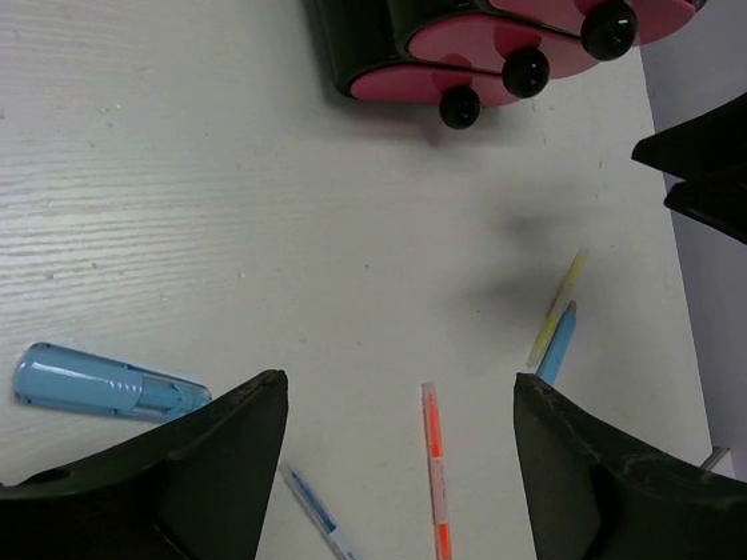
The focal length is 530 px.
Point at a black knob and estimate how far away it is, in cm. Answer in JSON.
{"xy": [608, 30], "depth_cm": 28.6}
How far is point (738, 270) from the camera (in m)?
0.695
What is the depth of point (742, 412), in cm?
73.2
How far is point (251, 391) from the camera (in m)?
0.124
